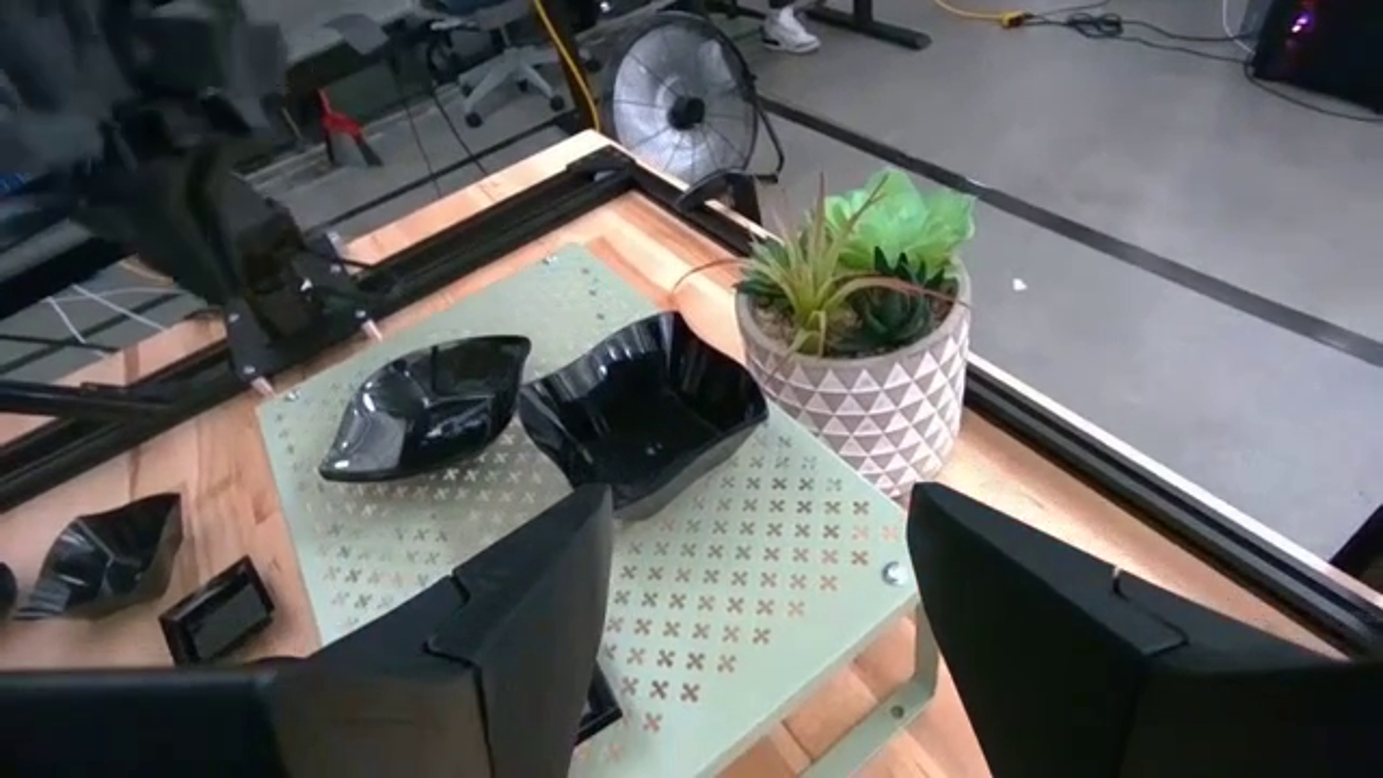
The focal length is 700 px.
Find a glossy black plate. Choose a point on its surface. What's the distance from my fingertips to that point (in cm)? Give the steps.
Where the fingertips would meet: at (772, 509), depth ≈ 10.9 cm
Glossy black plate: at (651, 409), depth ≈ 32.5 cm
Forward = object depth - fingertip depth = 32.5 - 10.9 = 21.6 cm
Right of the fingertips ≈ -3.5 cm
Down from the fingertips ≈ -0.9 cm
Total distance = sqrt(forward^2 + right^2 + down^2) = sqrt(21.6^2 + (-3.5)^2 + (-0.9)^2) = 21.9 cm
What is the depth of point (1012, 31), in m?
2.85
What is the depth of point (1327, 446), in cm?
132.4
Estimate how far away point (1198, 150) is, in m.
2.07
